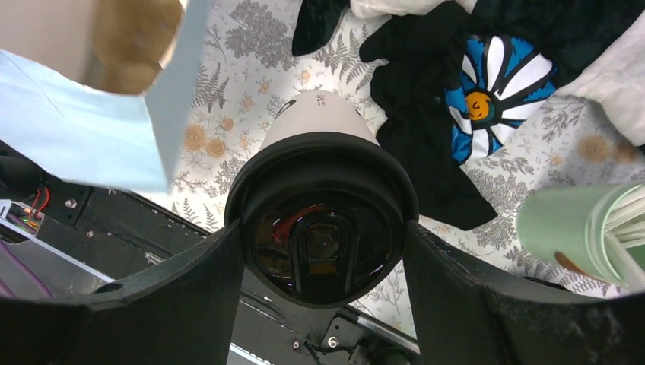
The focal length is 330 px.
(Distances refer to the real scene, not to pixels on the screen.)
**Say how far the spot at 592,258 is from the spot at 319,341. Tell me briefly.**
Roughly 34.1 cm.

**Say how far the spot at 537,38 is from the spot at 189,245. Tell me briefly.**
Roughly 51.7 cm.

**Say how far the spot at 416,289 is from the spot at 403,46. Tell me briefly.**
Roughly 38.2 cm.

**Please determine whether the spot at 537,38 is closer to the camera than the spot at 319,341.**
yep

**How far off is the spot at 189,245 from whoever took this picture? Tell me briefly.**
That's 48.8 cm.

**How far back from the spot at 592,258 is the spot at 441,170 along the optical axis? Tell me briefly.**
It's 11.4 cm farther away.

